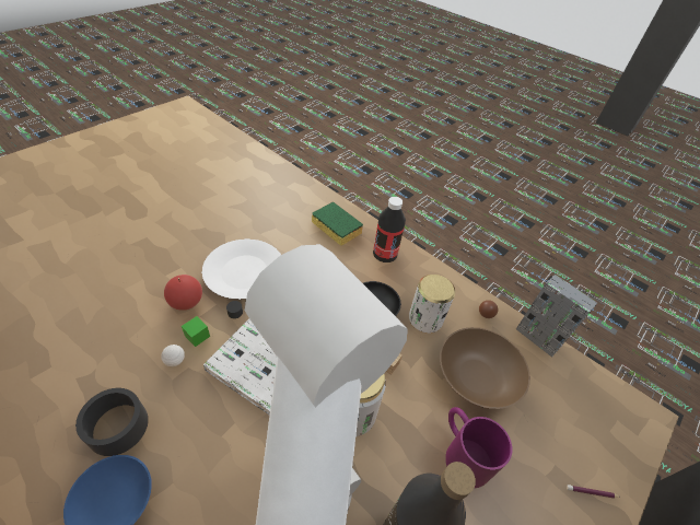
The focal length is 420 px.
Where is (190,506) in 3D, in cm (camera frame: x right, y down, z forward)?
(-24.0, 36.9, 63.7)

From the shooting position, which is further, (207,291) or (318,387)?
(207,291)

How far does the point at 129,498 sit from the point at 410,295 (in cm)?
63.0

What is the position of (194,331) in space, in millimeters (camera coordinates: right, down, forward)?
(-297, 132, 803)

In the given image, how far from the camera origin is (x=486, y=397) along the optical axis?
791 millimetres

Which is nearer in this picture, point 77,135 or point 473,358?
point 473,358

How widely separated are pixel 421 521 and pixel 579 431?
45.3cm

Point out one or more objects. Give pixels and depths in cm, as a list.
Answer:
- plate [236,266]: 96.4 cm
- ball [173,356]: 76.4 cm
- mug [479,446]: 72.9 cm
- can [431,303]: 81.1 cm

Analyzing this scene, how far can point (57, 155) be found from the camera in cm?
119.6

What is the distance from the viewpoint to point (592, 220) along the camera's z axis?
95.83 inches

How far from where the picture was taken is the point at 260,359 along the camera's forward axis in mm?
790

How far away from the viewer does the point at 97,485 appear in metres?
0.642

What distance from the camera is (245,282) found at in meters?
0.933

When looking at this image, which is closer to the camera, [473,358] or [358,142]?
[473,358]

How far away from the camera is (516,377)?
802 mm

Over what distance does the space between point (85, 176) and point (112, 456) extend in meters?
0.803

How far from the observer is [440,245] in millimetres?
2190

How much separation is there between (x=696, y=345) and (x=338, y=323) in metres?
2.264
